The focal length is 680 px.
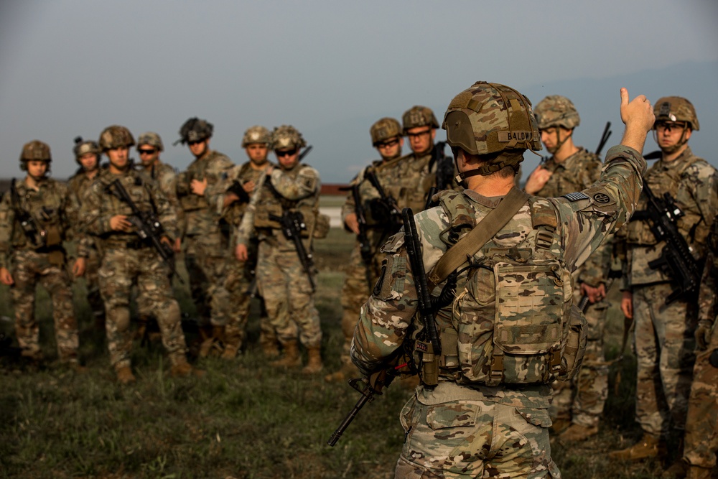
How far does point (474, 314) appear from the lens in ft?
8.70

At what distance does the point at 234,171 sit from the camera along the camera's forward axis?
9219mm

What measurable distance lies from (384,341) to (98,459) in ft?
12.0

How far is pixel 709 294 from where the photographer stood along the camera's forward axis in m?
4.80

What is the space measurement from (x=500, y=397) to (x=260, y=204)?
571 cm

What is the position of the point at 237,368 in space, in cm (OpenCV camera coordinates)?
(-144, 152, 802)

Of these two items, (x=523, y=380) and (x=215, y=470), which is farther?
(x=215, y=470)

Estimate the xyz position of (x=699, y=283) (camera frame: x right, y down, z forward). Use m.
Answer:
(2.53, 0.33, 5.06)

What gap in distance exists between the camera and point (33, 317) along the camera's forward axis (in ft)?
27.3

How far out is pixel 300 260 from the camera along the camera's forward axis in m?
8.04

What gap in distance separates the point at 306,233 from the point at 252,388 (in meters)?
1.95

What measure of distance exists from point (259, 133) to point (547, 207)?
6649mm

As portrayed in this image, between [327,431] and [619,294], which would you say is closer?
[327,431]

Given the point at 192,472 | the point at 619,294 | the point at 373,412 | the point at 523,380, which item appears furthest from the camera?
the point at 619,294

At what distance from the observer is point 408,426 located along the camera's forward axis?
2.90 metres

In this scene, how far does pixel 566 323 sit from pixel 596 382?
3.42m

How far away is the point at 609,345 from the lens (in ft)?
29.2

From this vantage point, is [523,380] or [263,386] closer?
[523,380]

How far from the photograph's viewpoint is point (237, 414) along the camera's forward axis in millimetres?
6441

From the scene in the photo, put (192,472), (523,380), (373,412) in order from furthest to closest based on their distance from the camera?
1. (373,412)
2. (192,472)
3. (523,380)

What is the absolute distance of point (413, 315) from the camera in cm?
281

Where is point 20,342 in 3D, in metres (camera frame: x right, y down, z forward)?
(-4.12, 1.26, 8.27)

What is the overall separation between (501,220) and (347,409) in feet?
14.3
